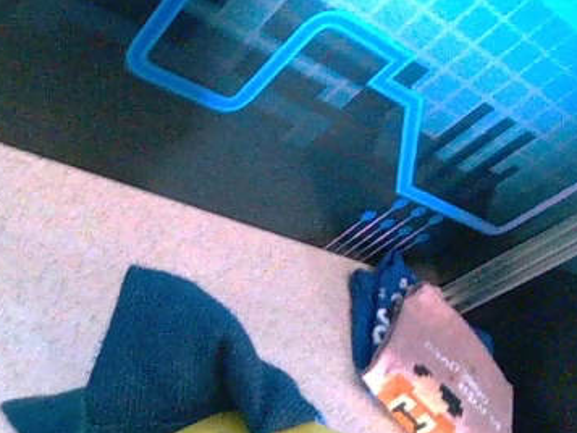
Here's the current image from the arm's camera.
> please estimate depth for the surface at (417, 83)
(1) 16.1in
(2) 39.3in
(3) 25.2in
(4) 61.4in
3
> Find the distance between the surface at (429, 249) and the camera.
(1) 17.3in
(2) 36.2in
2
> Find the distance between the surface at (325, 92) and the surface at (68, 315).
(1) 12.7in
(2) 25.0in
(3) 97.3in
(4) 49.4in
1
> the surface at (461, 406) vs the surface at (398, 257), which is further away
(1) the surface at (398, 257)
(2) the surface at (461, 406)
1
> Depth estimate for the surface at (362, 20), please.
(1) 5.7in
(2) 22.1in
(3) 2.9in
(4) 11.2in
2
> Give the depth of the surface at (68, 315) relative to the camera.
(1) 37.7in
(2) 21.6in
2
